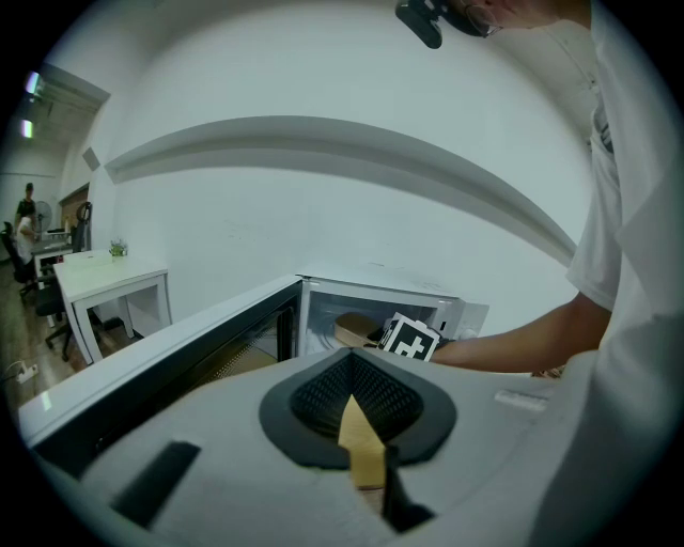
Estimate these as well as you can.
> Any idea how far the spot at column 326, row 299 is from the container located at column 353, row 329 in m?
0.205 meters
> At what distance from the camera does the spot at column 244, row 196 appear in m?
0.626 meters
